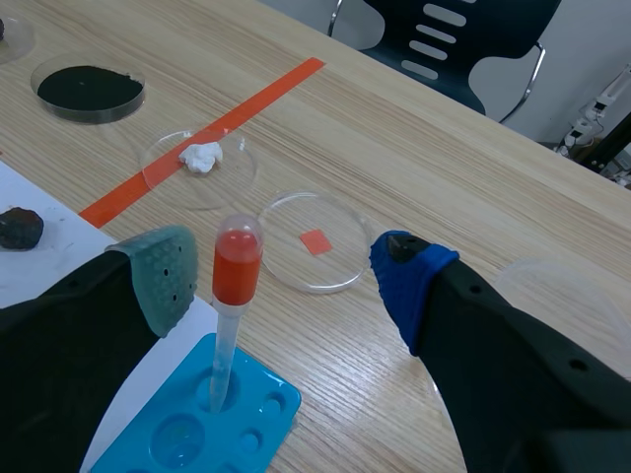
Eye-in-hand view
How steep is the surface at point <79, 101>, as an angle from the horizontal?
About 3 deg
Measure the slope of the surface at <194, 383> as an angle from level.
About 6 deg
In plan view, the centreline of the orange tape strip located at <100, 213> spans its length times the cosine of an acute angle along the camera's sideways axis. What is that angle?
About 59 deg
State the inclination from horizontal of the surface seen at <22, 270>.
About 0 deg
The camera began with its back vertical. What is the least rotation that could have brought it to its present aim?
About 52 deg
